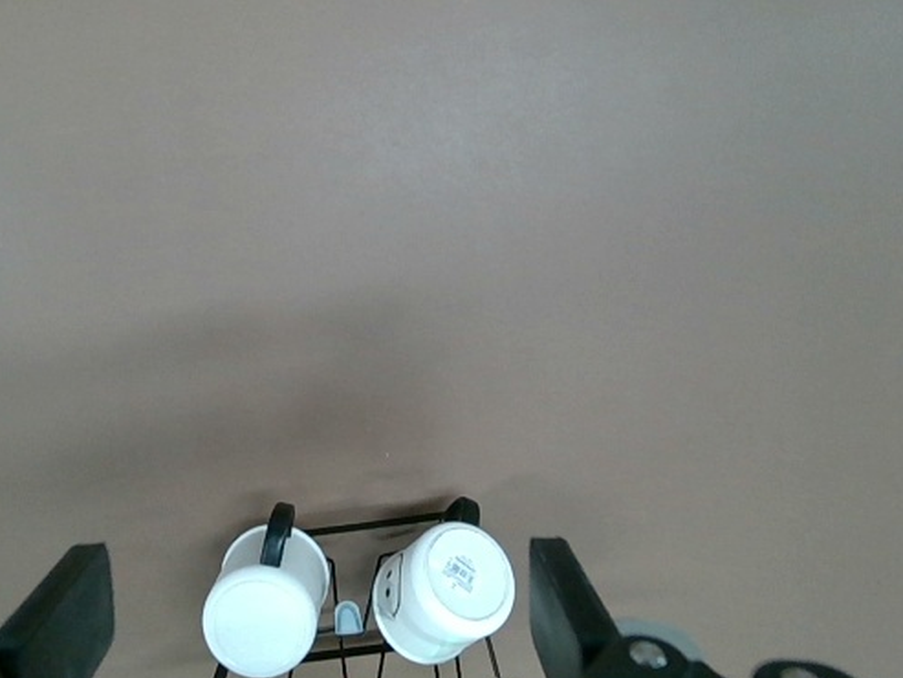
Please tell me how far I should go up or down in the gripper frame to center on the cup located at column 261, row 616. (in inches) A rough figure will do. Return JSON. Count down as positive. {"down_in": 9}
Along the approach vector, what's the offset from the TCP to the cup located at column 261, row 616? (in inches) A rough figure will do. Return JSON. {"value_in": 13}
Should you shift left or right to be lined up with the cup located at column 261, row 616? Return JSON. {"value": "left"}
